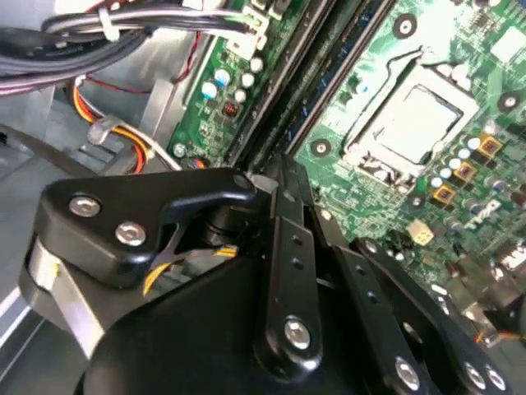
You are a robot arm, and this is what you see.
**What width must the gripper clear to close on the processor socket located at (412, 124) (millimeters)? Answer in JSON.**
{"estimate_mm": 65}

